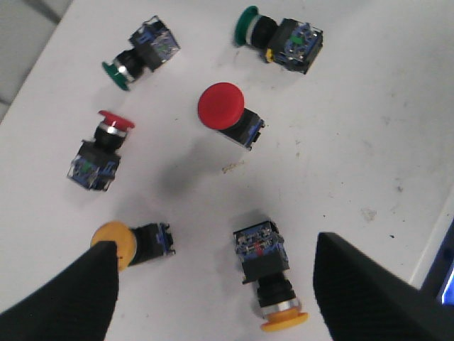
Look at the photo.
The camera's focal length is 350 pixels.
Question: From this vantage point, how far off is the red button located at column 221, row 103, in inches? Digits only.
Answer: 10.5

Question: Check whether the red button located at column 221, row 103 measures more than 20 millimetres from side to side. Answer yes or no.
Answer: yes

